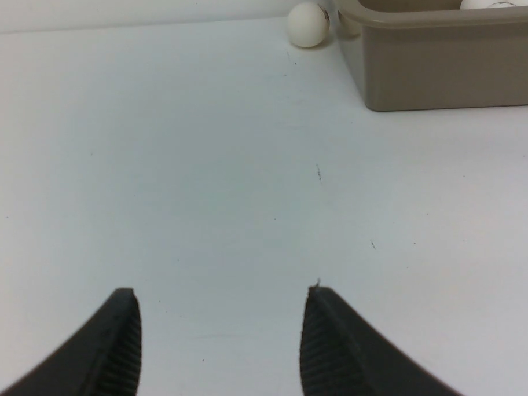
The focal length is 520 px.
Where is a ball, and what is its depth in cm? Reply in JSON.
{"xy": [309, 15], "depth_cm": 49.4}
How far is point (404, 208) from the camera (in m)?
0.342
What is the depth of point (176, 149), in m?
0.403
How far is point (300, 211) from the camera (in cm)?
34.5
